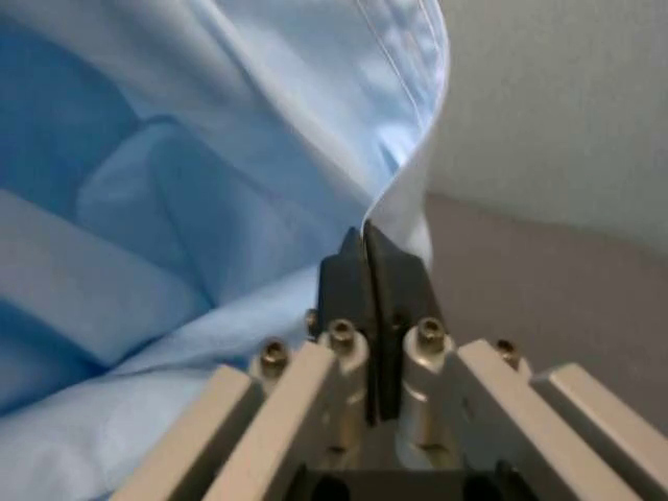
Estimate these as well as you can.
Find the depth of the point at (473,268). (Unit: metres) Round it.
0.35
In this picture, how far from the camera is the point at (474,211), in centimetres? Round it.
39
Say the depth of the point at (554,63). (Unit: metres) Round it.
0.31
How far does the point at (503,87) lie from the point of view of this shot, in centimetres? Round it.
33
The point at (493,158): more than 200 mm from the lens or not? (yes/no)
Yes.
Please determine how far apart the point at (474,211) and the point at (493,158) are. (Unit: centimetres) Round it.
5
